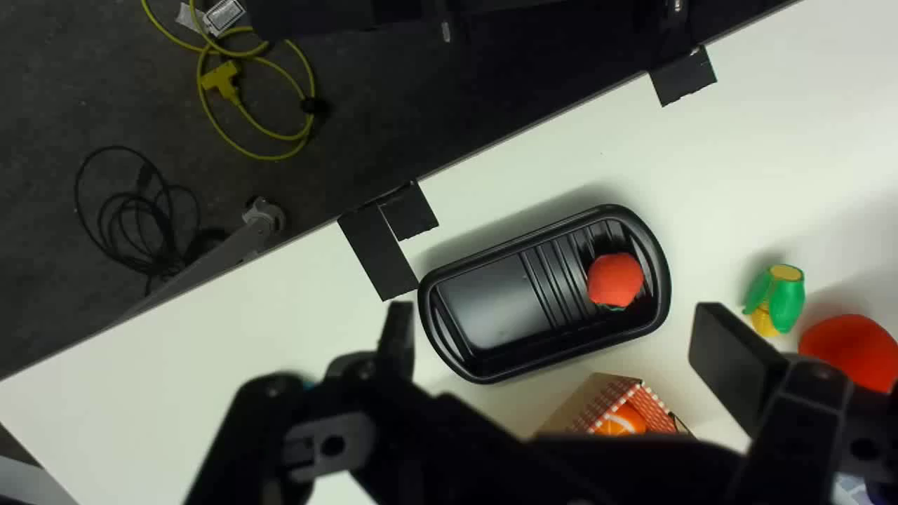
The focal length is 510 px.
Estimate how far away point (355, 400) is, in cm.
10.8
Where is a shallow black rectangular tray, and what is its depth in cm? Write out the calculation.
Position in the image: (513, 320)
Endpoints: (431, 342), (663, 254)
Apparent span = √((663 - 431)² + (342 - 254)²) = 248 px
Actual span ≈ 26.1 cm
Distance = focal length · actual span / apparent span = 510 · 26.1 / 248 = 53.7 cm
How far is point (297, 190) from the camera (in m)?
1.46
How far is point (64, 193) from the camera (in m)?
1.58
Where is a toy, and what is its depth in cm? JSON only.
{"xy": [774, 299], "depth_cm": 48.2}
